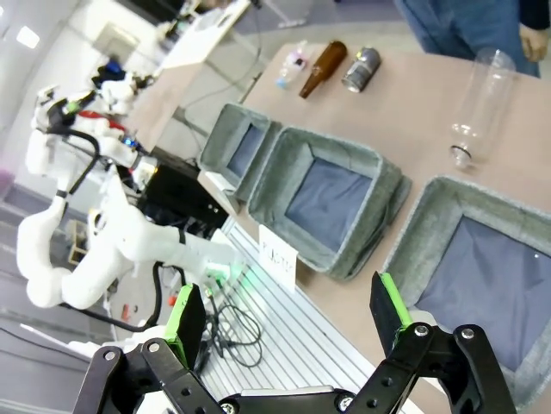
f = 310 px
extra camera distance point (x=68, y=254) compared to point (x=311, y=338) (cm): 326.2
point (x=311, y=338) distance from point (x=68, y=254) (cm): 457.9
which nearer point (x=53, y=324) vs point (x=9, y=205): point (x=53, y=324)
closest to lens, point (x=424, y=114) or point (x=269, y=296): point (x=424, y=114)
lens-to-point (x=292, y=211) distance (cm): 71.9
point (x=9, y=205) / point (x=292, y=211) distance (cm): 536.3
